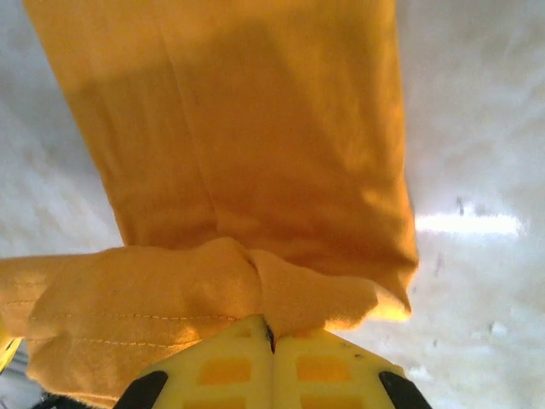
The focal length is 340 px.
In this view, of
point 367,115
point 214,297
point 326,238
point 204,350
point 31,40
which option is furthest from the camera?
point 31,40

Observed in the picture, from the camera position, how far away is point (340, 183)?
16.4 cm

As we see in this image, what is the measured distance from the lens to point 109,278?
13.4 cm

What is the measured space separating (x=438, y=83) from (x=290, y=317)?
0.112 meters

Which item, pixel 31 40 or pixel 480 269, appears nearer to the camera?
pixel 480 269

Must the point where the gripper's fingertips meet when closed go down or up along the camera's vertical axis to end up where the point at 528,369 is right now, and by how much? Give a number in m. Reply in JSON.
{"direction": "down", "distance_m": 0.051}

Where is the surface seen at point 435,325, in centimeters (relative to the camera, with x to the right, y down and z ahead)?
(9.2, 6.6, 18.7)

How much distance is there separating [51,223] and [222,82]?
0.713ft

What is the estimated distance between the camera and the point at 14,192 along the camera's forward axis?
285 millimetres

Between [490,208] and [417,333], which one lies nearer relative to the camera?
[490,208]

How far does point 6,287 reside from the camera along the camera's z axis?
0.146 metres

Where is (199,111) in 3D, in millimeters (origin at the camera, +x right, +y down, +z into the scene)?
(-39, -51, 177)

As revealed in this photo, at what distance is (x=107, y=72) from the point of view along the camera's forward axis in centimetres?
19.0

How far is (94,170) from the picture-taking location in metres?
0.234

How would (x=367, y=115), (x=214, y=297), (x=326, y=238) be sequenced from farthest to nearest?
1. (x=326, y=238)
2. (x=367, y=115)
3. (x=214, y=297)

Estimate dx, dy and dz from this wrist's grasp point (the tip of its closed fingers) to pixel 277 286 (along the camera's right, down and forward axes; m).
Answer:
(0.001, -0.013, 0.004)

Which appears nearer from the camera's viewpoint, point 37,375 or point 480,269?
point 37,375

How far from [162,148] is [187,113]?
0.031 m

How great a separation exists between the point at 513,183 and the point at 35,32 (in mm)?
269

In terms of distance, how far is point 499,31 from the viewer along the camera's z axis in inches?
4.75

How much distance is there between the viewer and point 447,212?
0.157 metres

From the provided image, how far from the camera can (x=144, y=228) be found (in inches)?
9.08

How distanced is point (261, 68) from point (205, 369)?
132 millimetres

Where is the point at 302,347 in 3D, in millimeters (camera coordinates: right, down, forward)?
(7, 30, 73)

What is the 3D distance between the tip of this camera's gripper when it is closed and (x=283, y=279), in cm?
1.6

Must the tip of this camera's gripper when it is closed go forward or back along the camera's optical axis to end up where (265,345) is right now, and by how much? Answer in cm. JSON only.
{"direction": "back", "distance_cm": 1.9}
